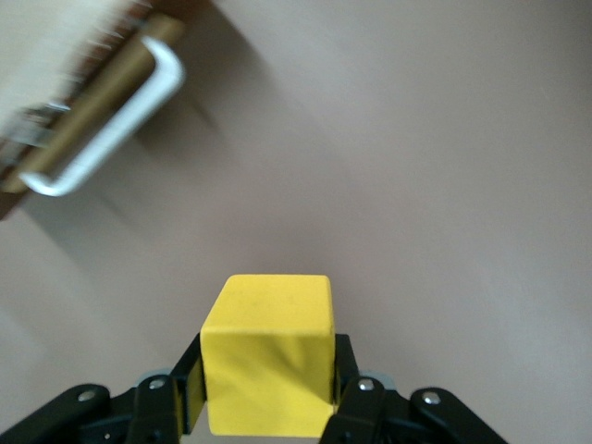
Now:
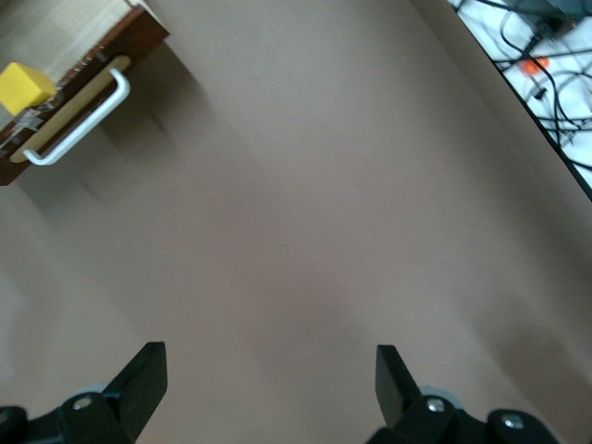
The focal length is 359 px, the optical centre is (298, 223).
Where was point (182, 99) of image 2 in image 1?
[238, 80]
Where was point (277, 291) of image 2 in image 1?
[372, 333]
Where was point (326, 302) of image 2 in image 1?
[438, 344]
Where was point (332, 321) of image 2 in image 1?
[444, 367]
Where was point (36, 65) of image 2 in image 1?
[29, 38]
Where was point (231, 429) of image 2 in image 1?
out of view
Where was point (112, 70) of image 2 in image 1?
[153, 43]
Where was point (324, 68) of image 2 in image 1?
[443, 29]
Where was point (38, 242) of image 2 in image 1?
[53, 279]
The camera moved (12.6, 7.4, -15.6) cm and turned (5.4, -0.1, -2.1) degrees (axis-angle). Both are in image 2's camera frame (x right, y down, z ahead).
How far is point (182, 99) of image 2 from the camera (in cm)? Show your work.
Match in image 1: (238, 80)
Lens distortion: small
Corrected for the turn = (238, 80) rotated by (-5.4, 0.1, 2.1) degrees = (245, 116)
Disparity in x = 245 - 182 = 63 px
Pixels from centre = 245 - 298 = -53 px
Depth = (focal length * move right - pixels from centre * move ahead) / disparity = (359 * 12.6 - (-53) * (-15.6)) / 63 = (4523.4 - 826.8) / 63 = 3696.6 / 63 = 58.7 cm
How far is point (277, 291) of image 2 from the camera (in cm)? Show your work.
Match in image 1: (372, 333)
Lens distortion: small
Corrected for the turn = (372, 333) rotated by (-5.4, 0.1, 2.1) degrees = (370, 374)
Disparity in x = 370 - 277 = 93 px
Pixels from centre = 370 - 298 = 72 px
Depth = (focal length * move right - pixels from centre * move ahead) / disparity = (359 * 12.6 - 72 * (-15.6)) / 93 = (4523.4 - (-1123.2)) / 93 = 5646.6 / 93 = 60.7 cm
